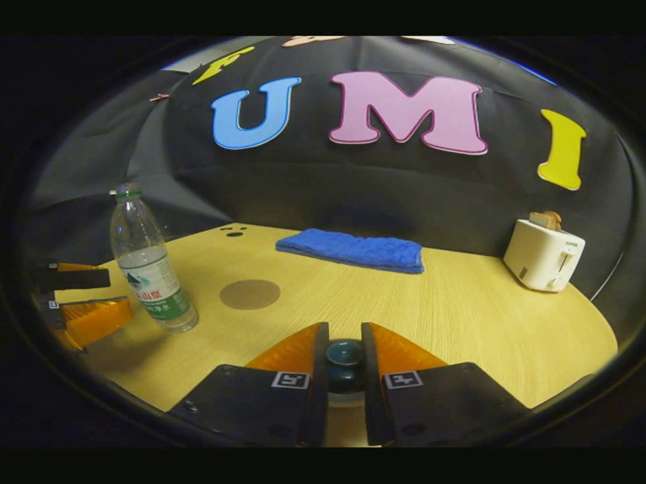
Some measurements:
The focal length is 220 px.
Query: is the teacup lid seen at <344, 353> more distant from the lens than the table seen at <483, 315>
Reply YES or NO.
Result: NO
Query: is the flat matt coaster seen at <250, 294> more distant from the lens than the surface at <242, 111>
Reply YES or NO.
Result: NO
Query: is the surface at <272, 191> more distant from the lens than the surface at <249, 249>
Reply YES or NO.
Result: YES
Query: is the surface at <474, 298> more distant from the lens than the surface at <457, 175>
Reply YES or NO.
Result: NO
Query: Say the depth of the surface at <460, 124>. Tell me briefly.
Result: That's 36.9 cm.
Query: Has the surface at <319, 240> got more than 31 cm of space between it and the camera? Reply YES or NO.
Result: YES
